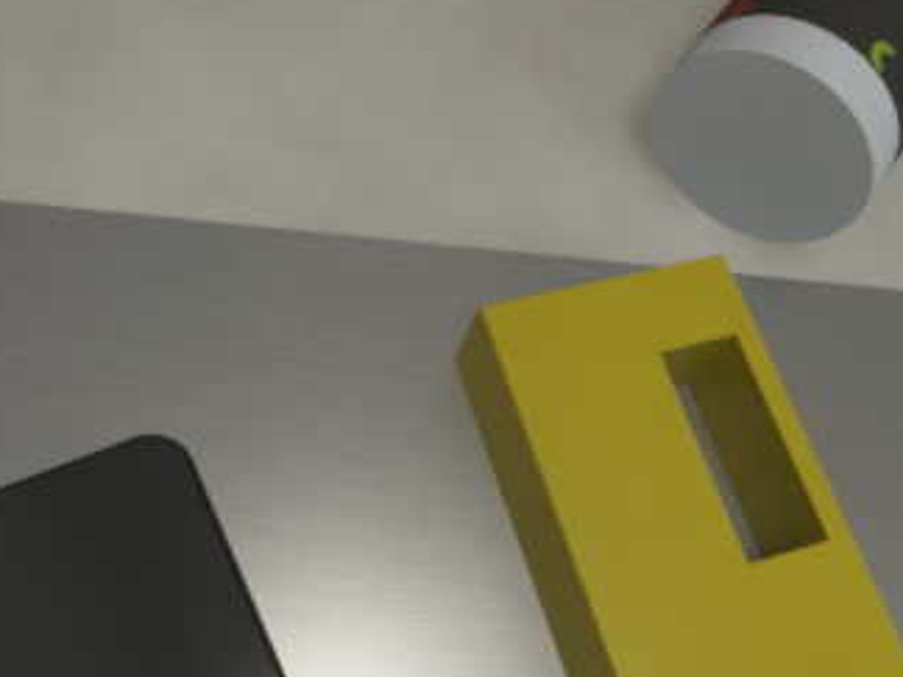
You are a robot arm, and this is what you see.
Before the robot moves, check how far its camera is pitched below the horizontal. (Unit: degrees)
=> 62
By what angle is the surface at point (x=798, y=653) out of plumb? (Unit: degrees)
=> 90
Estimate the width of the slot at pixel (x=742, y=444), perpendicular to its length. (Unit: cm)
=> 2.2
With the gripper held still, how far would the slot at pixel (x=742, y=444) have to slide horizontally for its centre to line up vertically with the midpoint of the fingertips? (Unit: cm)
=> 14.8
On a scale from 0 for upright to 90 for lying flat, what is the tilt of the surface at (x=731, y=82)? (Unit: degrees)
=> 0
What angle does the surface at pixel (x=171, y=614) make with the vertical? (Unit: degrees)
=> 90
